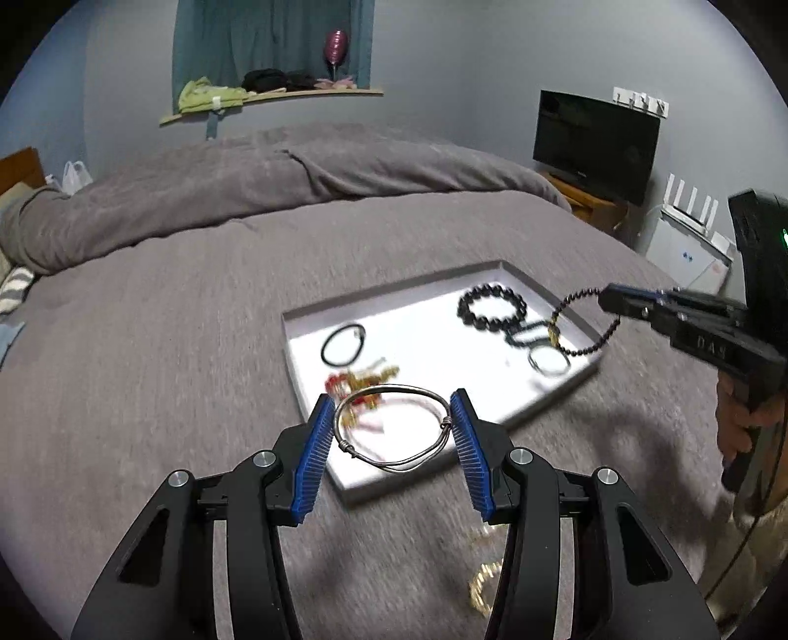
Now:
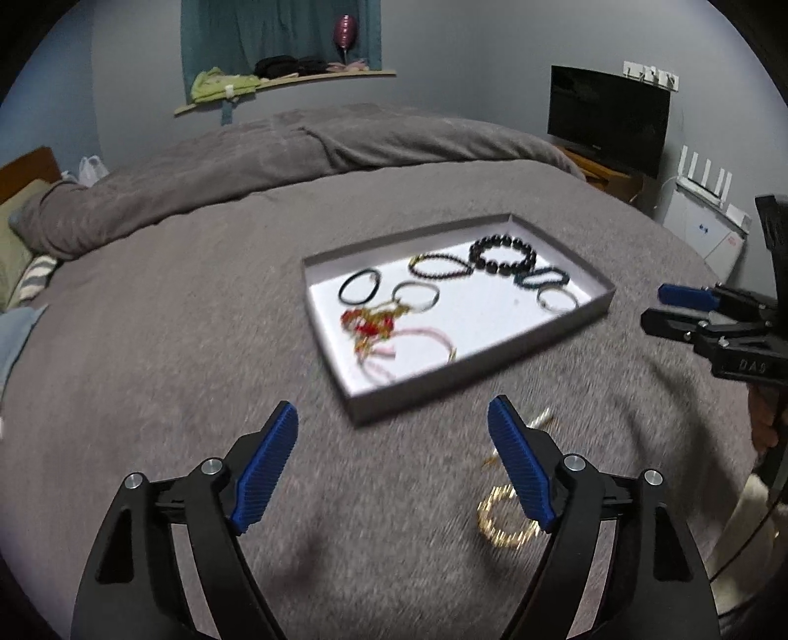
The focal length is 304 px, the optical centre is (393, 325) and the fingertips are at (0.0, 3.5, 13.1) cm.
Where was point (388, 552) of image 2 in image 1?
[384, 629]
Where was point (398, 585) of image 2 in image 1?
out of view
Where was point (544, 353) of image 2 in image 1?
[535, 420]
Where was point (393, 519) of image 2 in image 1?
[387, 599]
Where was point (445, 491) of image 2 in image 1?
[437, 570]
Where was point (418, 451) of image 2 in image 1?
[409, 532]
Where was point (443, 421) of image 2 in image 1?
[434, 501]
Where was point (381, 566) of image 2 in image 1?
[378, 639]
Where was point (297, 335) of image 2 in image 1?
[278, 397]
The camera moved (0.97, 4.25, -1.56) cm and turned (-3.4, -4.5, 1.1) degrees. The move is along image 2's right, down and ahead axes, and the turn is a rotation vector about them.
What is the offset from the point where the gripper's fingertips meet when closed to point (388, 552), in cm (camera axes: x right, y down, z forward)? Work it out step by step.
Same point in image 1: (384, 629)
Lens distortion: too large to triangulate
Depth: about 13.7 cm
Right of the camera: about -0.3 cm
Down from the camera: about 12.9 cm
Offset = (right, down, depth) - fingertips = (-0.3, 12.9, 13.7) - (0.0, 3.5, 13.1) = (-0.3, 9.4, 0.6) cm
Would closing now pinch that exact spot? no
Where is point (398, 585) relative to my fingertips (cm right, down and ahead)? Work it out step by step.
Same point in image 1: out of view, so can't triangulate
Depth: about 12.0 cm
Right of the camera: about 0.3 cm
Down from the camera: about 14.1 cm
Offset = (right, down, depth) - fingertips = (0.3, 14.1, 12.0) - (0.0, 3.5, 13.1) = (0.3, 10.6, -1.1) cm
Would closing now pinch that exact spot? no
